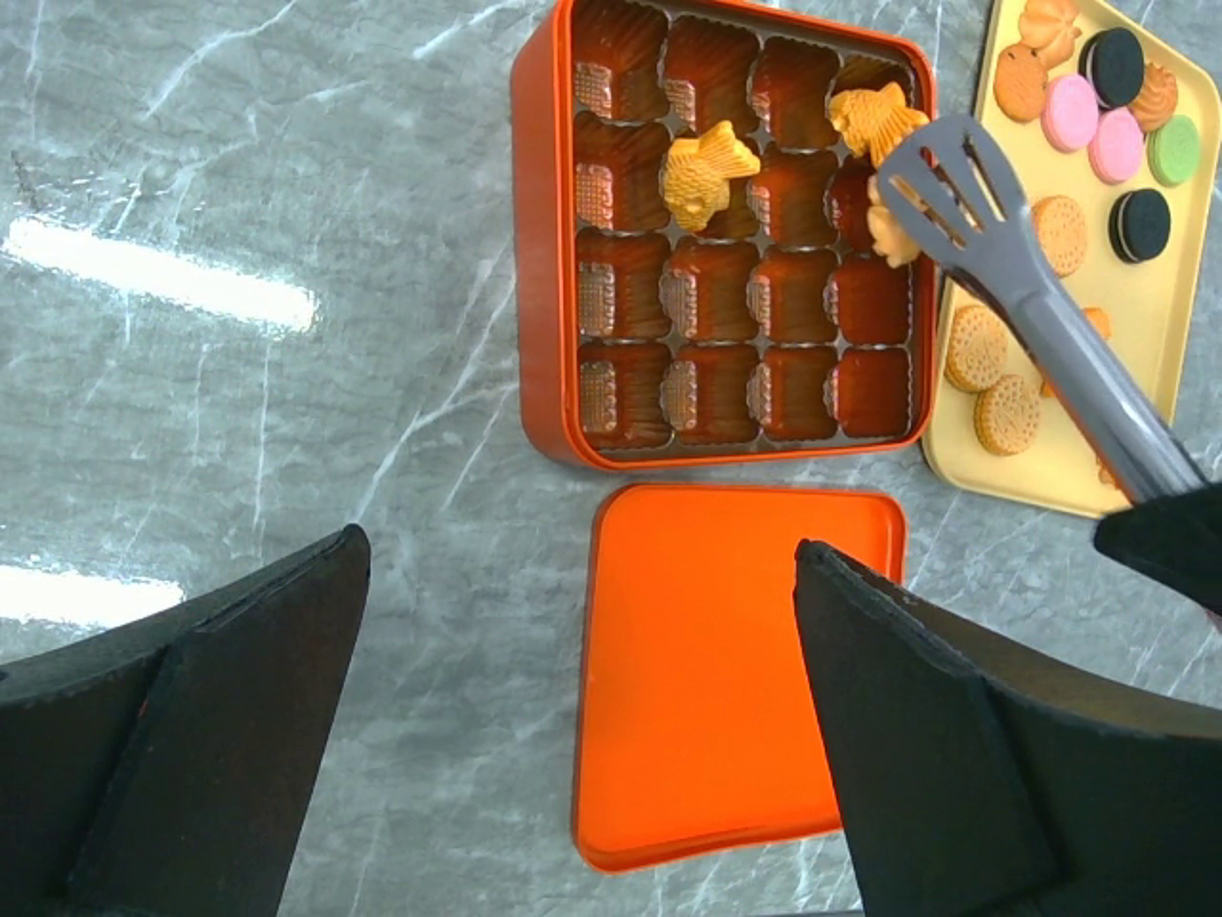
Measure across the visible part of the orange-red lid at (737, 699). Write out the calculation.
Physical span ≈ 18.6 cm
Opposite edges: (727, 846), (752, 488)
Apparent span = √((752 - 727)² + (846 - 488)²) = 359 px
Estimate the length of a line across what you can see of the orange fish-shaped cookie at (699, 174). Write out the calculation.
Physical span ≈ 4.1 cm
Opposite edges: (666, 205), (738, 140)
Apparent span = √((738 - 666)² + (205 - 140)²) = 97 px
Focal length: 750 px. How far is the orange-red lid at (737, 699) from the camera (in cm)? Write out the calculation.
Distance from the camera = focal length × physical span / apparent span = 750 × 18.6 / 359 = 38.9 cm
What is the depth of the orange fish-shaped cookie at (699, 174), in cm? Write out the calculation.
Distance from the camera = focal length × physical span / apparent span = 750 × 4.1 / 97 = 31.7 cm
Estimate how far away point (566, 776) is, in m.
0.348
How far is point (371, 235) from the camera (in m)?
0.298
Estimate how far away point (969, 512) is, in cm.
44.6
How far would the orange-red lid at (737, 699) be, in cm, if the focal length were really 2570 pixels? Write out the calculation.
Distance from the camera = focal length × physical span / apparent span = 2570 × 18.6 / 359 = 133.2 cm
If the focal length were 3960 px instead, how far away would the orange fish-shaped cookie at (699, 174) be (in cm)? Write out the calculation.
Distance from the camera = focal length × physical span / apparent span = 3960 × 4.1 / 97 = 167.4 cm
